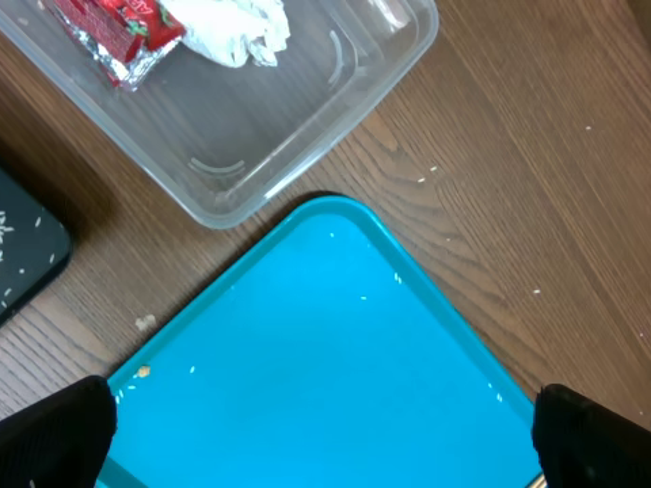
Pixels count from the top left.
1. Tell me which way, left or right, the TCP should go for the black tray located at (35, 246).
Left
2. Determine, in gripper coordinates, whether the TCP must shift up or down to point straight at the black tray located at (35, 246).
Down
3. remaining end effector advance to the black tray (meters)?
About 0.197 meters
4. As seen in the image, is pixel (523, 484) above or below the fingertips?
Below
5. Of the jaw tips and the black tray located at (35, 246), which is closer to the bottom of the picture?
The jaw tips
